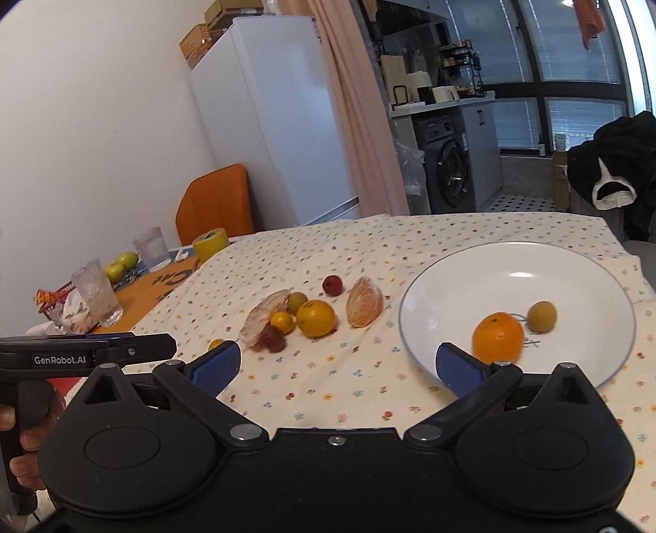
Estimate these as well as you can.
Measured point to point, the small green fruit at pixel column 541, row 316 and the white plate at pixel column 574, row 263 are 0.081 m apart.
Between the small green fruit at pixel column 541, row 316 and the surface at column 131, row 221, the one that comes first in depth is the small green fruit at pixel column 541, row 316.
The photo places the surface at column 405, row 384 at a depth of 0.224 m.
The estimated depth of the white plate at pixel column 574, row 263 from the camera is 0.232 m.
